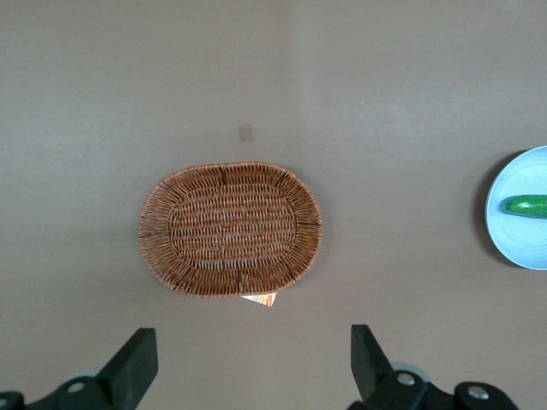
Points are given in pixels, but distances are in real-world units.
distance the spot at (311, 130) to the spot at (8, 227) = 54.6 cm.
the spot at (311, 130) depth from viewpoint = 56.3 cm.
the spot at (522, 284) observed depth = 61.0 cm.
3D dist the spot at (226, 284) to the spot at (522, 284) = 54.2 cm.
